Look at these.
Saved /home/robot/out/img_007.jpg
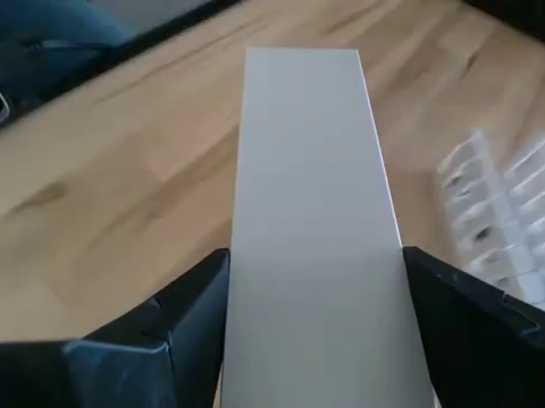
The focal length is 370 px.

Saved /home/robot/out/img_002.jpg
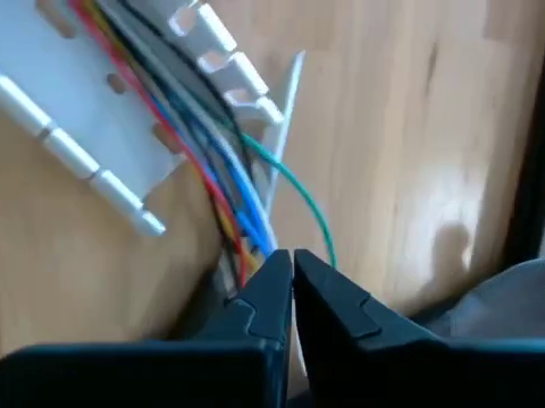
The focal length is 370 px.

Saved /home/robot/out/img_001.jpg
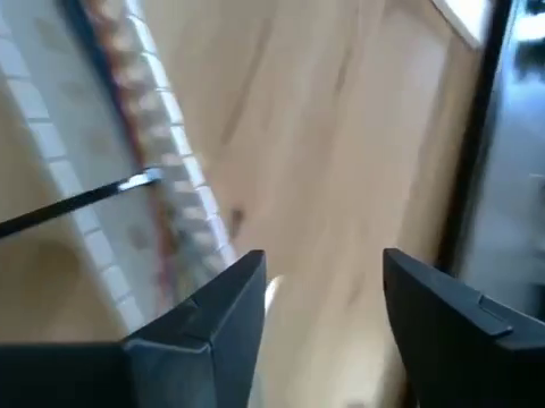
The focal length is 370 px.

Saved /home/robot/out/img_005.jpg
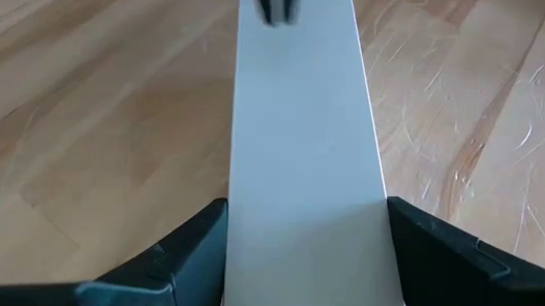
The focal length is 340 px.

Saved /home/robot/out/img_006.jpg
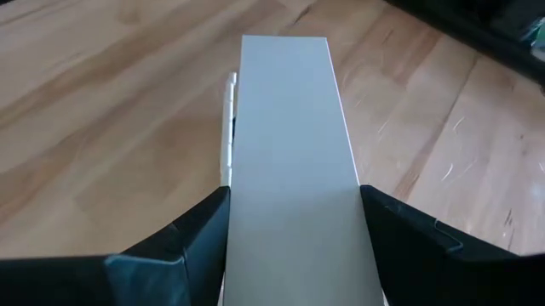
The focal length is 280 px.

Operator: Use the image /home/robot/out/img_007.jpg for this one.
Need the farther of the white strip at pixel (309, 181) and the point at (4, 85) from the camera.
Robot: point at (4, 85)
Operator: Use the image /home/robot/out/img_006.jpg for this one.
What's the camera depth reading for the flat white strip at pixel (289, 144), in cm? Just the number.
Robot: 11
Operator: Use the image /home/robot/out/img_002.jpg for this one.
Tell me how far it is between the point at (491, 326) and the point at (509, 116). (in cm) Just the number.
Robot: 13
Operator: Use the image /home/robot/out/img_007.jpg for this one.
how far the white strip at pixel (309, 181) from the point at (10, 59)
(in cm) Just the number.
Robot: 21
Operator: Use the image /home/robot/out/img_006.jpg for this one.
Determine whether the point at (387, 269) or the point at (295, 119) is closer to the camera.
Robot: point at (387, 269)
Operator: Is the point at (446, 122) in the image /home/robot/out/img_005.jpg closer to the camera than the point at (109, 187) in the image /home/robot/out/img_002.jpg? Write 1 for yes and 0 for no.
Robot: 0
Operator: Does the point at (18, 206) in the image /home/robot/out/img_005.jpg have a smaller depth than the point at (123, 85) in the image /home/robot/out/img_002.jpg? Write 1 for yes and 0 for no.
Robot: 0
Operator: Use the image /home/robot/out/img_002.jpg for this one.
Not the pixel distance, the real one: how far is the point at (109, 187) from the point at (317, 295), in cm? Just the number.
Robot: 9
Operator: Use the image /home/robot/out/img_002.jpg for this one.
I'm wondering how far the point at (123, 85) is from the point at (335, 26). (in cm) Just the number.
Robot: 9
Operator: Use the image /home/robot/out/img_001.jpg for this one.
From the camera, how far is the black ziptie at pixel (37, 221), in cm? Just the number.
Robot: 17
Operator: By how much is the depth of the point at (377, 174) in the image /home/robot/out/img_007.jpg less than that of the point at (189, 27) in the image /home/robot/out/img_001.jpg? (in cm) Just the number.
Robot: 9
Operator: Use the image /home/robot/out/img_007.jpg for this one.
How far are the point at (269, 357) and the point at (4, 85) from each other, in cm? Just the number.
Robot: 23
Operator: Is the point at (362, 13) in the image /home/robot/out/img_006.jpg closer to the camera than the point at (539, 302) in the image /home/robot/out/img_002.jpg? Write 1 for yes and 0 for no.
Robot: 0
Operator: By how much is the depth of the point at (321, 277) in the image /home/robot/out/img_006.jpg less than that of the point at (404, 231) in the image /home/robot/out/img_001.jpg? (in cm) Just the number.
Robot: 23
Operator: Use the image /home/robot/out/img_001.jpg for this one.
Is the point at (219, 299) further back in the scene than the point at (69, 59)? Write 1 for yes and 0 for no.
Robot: 0
